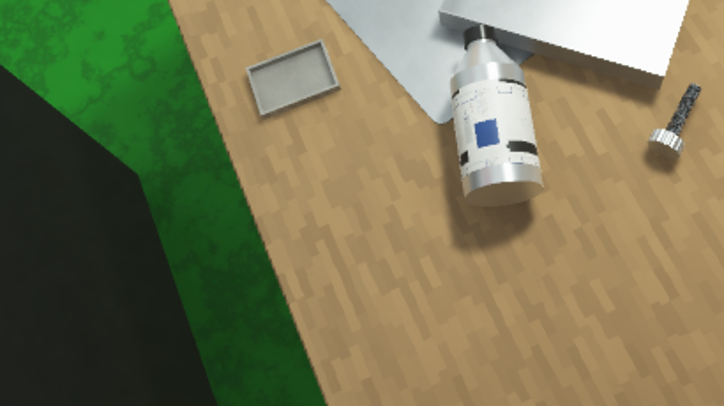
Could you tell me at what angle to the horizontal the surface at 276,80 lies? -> 0 deg.
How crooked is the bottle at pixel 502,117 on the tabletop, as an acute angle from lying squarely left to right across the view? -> 85 deg.
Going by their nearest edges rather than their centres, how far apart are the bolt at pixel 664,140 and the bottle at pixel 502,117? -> 9.5 cm.
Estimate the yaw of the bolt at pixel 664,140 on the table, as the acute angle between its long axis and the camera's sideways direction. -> 59 deg.
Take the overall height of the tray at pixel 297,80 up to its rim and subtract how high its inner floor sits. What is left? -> 0.8 cm.
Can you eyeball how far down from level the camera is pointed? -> 70 deg.
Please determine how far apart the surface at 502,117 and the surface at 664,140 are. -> 13.8 cm.
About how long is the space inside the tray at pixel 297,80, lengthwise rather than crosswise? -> 7.2 cm.
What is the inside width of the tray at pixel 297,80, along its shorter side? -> 4.7 cm.
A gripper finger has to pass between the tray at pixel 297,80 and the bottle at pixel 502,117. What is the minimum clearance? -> 10.6 cm.
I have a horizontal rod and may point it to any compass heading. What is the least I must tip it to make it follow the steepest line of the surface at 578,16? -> 0 deg.
